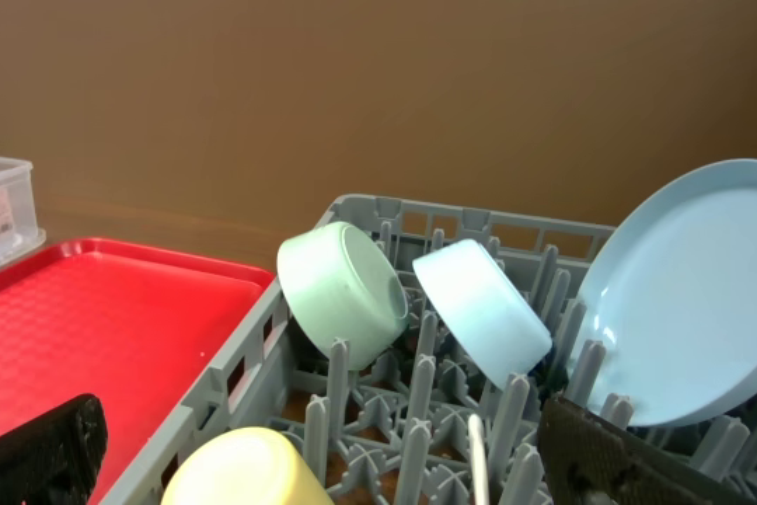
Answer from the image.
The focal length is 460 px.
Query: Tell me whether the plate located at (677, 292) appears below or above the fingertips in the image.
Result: The plate located at (677, 292) appears above the fingertips in the image.
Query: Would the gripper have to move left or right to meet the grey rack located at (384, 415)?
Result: It's right for the grey rack.
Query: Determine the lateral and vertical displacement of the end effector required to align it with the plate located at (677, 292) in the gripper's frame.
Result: Aligning the claw with the plate located at (677, 292) in the gripper frame takes 24.6 centimetres right and 8.5 centimetres down.
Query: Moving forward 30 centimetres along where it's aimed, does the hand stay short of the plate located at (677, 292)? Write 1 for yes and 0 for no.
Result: 0
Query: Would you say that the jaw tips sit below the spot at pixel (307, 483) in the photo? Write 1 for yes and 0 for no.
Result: 0.
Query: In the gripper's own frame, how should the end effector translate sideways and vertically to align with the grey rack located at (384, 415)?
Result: It's 4.4 centimetres right and 17.4 centimetres down in the gripper's frame.
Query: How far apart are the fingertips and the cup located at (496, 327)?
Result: 23.0 centimetres, roughly.
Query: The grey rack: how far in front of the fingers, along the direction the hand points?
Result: 17.9 centimetres forward.
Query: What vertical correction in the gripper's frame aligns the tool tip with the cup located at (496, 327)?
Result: In the tool frame, the vertical correction needed to align with the cup located at (496, 327) is 9.6 centimetres down.
